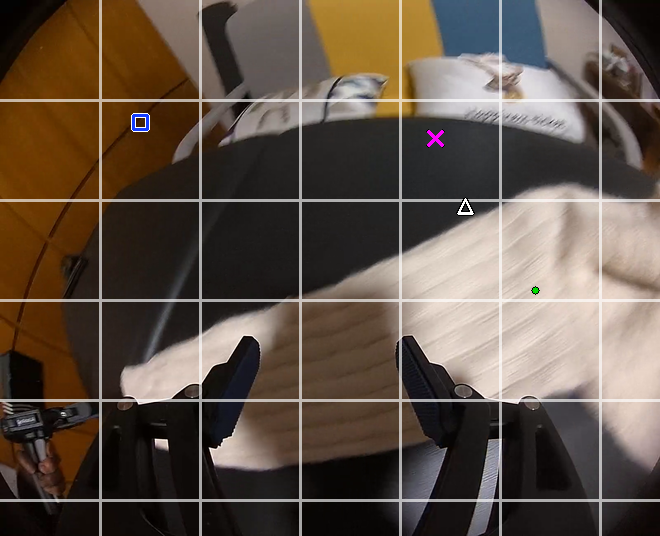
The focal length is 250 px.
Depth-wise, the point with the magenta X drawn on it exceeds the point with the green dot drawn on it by 99 mm.
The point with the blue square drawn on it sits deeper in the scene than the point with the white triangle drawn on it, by 637 mm.
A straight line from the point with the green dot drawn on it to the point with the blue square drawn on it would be 1454 mm long.
